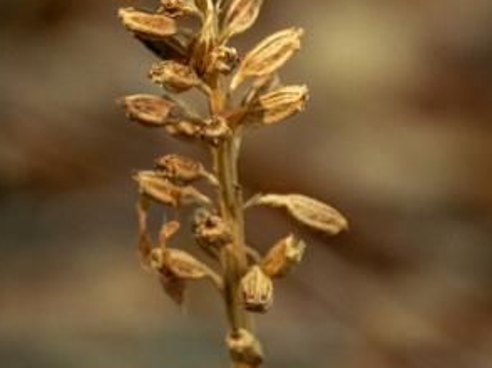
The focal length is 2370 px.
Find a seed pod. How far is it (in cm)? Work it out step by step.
Position in the image: (307, 211)
Endpoints: (258, 194), (347, 226)
Size in the image = √((347 − 258)² + (226 − 194)²) = 95 px
Physical size ≈ 1.4 cm
Distance = focal length × physical size ÷ size in the image = 2370 × 1.4 ÷ 95 = 34.9 cm
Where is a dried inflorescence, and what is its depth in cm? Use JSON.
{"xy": [208, 76], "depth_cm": 34.2}
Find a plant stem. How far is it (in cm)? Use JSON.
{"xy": [233, 306], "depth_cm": 34.9}
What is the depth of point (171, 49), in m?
0.342
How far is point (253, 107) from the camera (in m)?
0.350
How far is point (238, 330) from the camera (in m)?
0.346
